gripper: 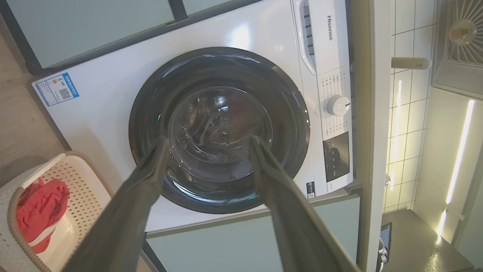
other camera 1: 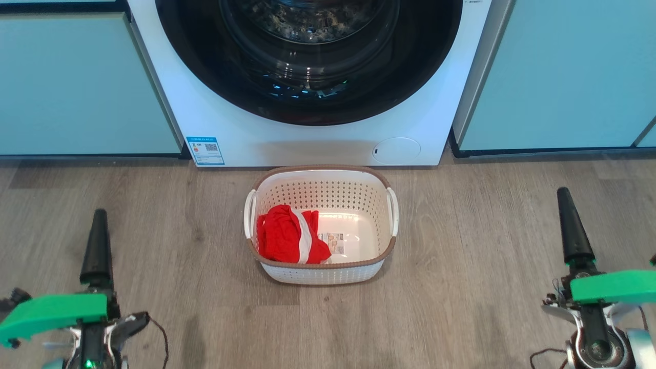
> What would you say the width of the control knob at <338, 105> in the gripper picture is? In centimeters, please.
I'd estimate 5.5 centimetres.
